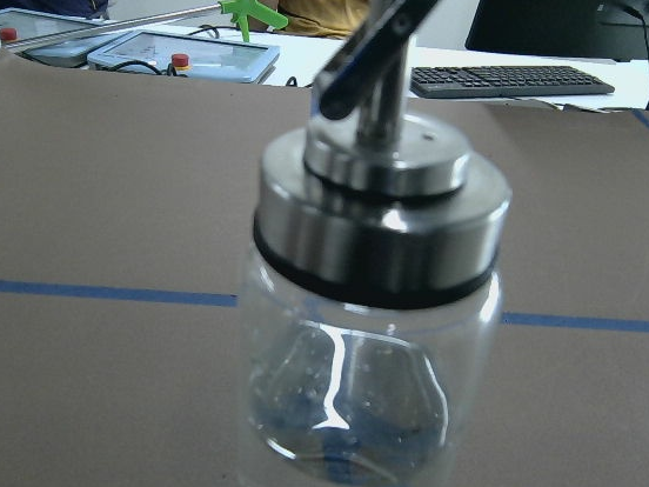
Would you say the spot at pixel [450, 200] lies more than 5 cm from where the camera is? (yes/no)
yes
